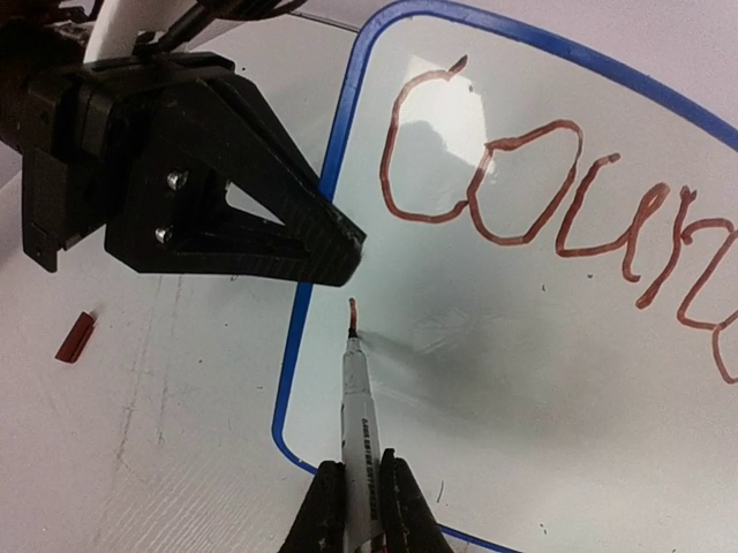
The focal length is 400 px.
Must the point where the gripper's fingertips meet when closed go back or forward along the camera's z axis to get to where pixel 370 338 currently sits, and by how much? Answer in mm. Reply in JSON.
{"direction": "forward", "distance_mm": 49}

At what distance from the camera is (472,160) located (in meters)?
0.105

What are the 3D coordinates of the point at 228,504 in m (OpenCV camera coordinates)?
(-0.075, 0.132, 0.197)

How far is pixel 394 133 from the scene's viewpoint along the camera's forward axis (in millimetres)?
110

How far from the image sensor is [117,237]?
0.386 ft

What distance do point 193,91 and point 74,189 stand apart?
44 millimetres

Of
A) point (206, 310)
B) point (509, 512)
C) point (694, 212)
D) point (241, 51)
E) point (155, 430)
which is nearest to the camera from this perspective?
point (694, 212)

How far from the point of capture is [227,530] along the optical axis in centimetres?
18.9

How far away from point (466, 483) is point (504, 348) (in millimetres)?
75

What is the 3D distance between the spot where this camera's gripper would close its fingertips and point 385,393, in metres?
0.058

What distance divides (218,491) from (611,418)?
0.207m

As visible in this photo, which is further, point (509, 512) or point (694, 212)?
point (509, 512)

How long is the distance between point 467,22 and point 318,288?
0.100m

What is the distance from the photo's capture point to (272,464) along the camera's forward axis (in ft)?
0.694

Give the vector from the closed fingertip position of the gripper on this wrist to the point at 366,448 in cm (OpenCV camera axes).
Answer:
(0.0, -0.8, 0.0)

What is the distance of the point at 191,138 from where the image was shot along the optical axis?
0.100 meters

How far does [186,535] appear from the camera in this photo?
7.27 inches

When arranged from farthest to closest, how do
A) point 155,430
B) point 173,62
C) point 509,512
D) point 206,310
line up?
1. point 206,310
2. point 155,430
3. point 509,512
4. point 173,62

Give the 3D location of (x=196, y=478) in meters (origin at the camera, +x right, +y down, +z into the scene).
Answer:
(-0.097, 0.120, 0.203)

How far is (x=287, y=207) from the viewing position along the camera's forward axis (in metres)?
0.117

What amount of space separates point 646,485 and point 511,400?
8.3 cm

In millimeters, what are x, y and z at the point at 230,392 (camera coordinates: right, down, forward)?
(-81, 72, 233)

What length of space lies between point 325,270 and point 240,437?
146 mm

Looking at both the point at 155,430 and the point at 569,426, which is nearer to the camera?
the point at 569,426

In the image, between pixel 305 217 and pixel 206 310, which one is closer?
pixel 305 217

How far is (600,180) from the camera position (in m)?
0.094

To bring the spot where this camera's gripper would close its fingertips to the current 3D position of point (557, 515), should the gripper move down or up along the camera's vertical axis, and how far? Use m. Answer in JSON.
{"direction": "down", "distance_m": 0.060}
